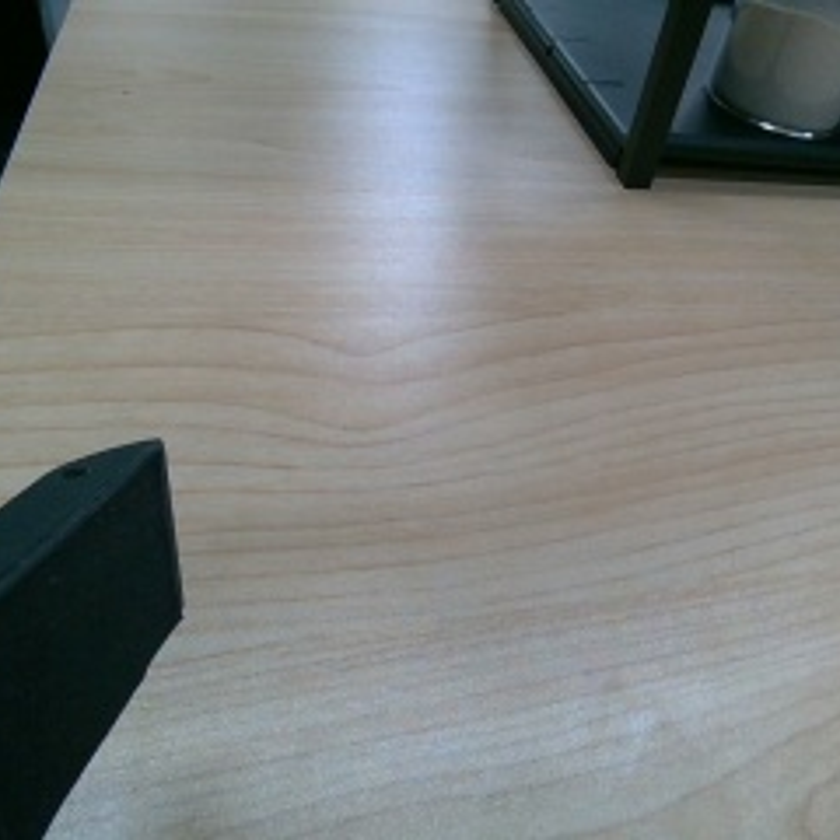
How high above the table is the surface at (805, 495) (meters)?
0.000 m
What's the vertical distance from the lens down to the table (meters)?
0.122 m
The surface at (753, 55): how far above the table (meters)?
0.033 m
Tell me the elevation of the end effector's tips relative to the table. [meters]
0.038 m
